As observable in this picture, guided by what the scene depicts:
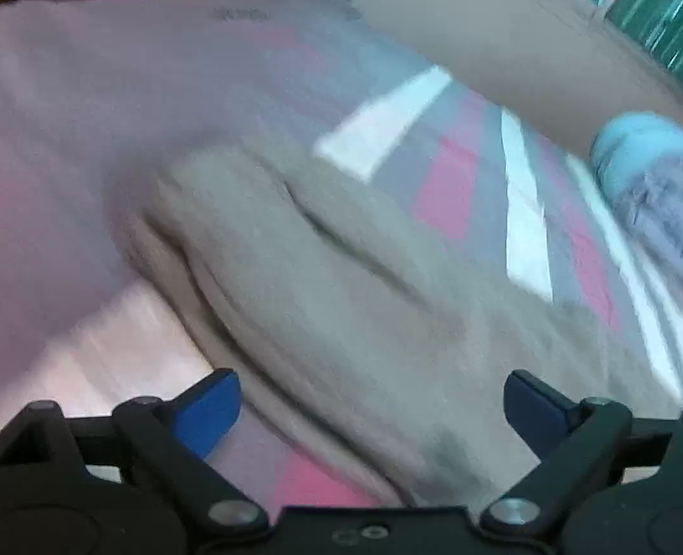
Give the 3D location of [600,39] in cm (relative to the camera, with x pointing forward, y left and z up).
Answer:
(130.6, -87.7, 81.8)

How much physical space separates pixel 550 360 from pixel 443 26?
1434 millimetres

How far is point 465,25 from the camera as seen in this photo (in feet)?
4.548

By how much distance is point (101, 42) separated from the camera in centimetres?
33.9

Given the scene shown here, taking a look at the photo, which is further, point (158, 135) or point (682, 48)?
point (682, 48)

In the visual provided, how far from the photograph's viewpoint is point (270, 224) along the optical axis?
0.235 metres

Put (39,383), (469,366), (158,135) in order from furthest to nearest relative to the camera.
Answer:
(158,135) > (469,366) > (39,383)

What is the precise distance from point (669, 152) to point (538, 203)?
40.4cm

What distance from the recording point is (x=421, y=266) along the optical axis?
297mm

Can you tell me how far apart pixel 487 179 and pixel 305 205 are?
35.2 cm

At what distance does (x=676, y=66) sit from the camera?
2.206 metres

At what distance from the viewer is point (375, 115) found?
529mm

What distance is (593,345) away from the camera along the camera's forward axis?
0.328 m

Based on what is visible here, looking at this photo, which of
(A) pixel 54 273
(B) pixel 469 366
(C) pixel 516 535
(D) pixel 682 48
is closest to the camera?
(C) pixel 516 535

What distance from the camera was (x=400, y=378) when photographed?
22.2 centimetres

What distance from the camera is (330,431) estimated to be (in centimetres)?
18.7

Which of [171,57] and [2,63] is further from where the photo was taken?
[171,57]

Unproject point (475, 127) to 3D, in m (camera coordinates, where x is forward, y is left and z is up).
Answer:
(0.756, -0.225, 0.255)

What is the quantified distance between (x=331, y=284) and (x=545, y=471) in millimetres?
182

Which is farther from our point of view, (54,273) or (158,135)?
(158,135)

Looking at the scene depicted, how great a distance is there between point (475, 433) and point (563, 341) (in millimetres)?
150

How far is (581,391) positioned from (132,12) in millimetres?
543

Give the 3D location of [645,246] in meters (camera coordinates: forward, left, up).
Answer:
(0.751, -0.561, 0.054)
